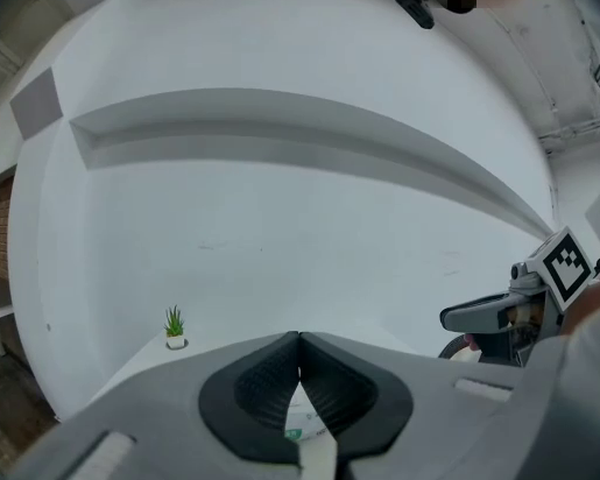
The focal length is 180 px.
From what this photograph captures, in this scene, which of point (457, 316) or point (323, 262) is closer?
point (457, 316)

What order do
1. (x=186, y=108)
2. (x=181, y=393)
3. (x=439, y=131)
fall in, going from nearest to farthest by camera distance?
(x=181, y=393) → (x=186, y=108) → (x=439, y=131)

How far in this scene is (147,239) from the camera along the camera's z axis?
19.03 inches

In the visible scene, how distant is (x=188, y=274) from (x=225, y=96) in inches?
22.13

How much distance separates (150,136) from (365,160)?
2.685 feet

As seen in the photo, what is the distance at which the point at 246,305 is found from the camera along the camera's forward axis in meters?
0.543

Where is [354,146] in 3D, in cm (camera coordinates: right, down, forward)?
(21.1, -36.6, 62.4)

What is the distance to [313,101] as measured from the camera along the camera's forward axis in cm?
44.9

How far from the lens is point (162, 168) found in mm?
495

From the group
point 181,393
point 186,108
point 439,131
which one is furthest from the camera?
point 439,131

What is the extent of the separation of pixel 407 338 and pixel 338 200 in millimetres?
699

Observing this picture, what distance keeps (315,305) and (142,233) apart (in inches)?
25.56

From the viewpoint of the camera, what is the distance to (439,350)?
73.2cm

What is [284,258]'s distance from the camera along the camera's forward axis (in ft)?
1.865

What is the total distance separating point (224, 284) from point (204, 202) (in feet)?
0.906

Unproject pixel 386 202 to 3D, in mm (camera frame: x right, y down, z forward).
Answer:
(337, -151, 644)

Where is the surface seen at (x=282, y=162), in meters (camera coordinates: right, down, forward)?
(-0.059, -0.265, 0.572)

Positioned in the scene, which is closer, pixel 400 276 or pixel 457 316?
pixel 457 316

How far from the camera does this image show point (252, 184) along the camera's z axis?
0.553m

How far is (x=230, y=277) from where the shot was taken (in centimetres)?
53.5

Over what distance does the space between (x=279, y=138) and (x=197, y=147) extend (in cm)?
28.5

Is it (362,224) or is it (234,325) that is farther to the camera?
(362,224)

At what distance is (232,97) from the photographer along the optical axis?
420mm
